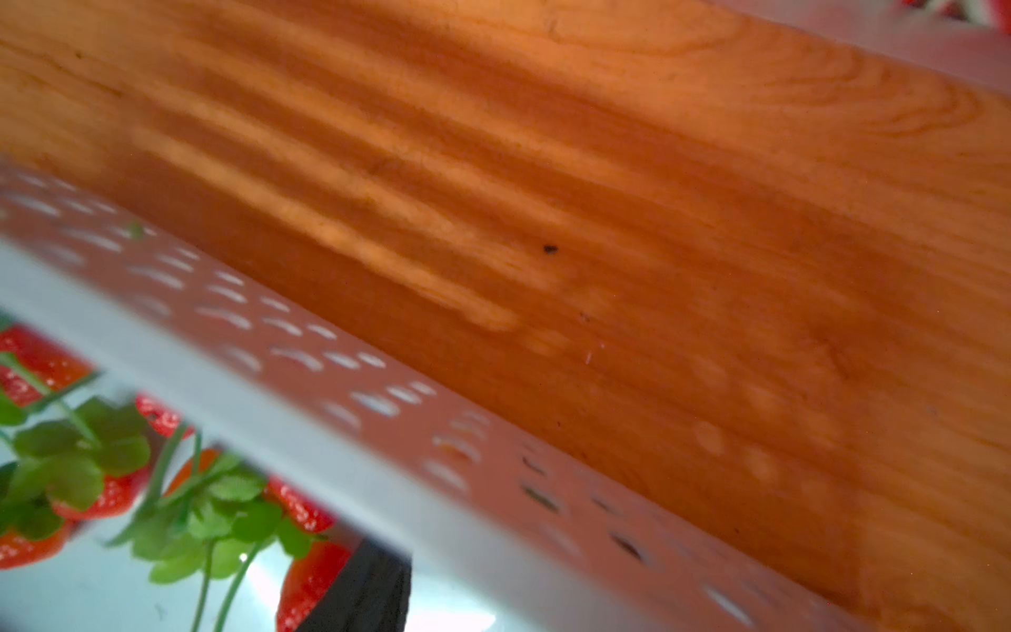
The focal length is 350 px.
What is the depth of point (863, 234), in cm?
10.9
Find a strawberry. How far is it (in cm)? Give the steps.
Location: (163, 428)
Edge pixels: (134, 402), (176, 428)
Size in pixels = sqrt((176 - 134)^2 + (428 - 402)^2) = 49 px
Real size: about 1.5 cm
Depth = focal length * real size / size in pixels = 350 * 1.5 / 49 = 10.7 cm
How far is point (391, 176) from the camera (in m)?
0.121
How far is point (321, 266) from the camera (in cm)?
11.9
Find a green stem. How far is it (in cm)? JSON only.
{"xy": [233, 589], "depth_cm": 10.9}
